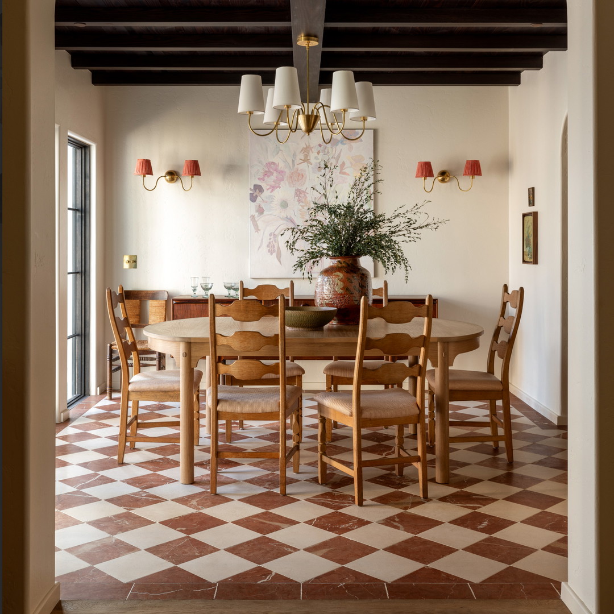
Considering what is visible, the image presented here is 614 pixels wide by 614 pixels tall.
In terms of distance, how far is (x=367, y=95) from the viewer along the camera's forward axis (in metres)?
4.36

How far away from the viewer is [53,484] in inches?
93.8

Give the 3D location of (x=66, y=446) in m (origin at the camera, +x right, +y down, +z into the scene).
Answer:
(-1.64, 0.95, 4.55)

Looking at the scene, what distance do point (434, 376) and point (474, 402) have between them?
2.02 m

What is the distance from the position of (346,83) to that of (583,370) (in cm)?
246

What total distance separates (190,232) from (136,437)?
9.24 feet

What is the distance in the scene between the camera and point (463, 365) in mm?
6508

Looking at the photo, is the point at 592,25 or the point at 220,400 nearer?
the point at 592,25

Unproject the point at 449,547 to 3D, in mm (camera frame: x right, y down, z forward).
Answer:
(622, 1049, 2912)

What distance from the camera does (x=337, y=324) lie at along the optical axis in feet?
13.9

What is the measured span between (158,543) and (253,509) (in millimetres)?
582

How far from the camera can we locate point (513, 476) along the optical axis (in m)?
3.89

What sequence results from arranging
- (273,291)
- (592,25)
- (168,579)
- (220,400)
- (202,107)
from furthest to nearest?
1. (202,107)
2. (273,291)
3. (220,400)
4. (168,579)
5. (592,25)

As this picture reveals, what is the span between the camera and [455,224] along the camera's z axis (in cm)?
648

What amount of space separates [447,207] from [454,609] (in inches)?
184

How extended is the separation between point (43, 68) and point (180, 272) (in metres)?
4.37

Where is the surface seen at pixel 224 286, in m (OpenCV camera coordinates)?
(-0.81, -0.20, 6.53)

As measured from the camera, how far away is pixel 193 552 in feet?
9.38

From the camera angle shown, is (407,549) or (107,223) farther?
(107,223)

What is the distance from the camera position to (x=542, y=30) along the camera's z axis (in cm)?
488

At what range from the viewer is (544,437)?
4750mm

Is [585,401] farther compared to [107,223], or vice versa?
[107,223]

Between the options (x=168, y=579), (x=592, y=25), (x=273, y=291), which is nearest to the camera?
(x=592, y=25)
